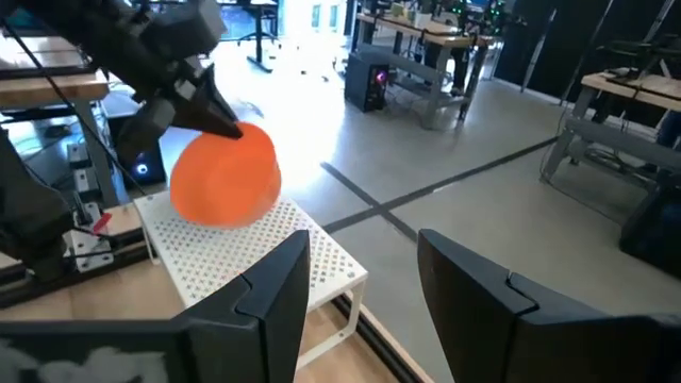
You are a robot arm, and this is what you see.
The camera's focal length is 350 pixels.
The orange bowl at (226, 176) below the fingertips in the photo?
no
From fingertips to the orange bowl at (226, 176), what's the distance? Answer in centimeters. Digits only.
31.3
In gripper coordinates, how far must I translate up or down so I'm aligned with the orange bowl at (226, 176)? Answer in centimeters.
6.8 down
